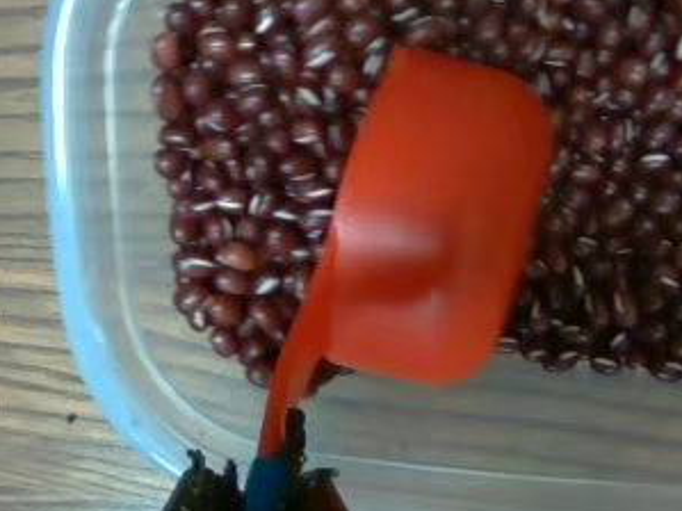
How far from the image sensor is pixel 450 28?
0.478 ft

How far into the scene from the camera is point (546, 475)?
0.673 ft

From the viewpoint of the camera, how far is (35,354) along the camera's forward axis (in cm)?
21.1

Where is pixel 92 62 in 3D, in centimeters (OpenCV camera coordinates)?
(-6.1, -4.8, 17.7)

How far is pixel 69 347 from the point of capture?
20.9 cm

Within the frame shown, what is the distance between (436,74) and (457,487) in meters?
0.124

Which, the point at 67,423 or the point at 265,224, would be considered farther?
the point at 67,423

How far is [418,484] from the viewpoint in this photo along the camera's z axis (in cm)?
21.0

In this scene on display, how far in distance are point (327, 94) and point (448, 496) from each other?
12.3 centimetres

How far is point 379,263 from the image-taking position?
12.3 cm

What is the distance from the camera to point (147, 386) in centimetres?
20.9

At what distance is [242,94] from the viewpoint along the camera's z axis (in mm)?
145

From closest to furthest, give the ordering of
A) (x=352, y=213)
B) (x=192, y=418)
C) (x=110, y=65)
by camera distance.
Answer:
(x=352, y=213) → (x=110, y=65) → (x=192, y=418)

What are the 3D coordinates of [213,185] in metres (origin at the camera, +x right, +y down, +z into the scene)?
(-0.026, -0.014, 0.147)

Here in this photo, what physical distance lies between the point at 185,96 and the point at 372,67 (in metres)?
0.038

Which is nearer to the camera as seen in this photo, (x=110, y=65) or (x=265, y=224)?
(x=265, y=224)

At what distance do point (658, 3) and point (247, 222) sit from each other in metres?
0.091

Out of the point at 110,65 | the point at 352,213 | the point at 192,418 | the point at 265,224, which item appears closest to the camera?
the point at 352,213

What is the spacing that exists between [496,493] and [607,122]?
106 millimetres

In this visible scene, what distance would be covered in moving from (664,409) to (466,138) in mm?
111

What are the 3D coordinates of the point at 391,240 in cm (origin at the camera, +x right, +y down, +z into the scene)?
(0.8, -0.2, 12.3)

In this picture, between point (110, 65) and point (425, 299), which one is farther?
point (110, 65)

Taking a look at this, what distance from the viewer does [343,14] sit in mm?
142
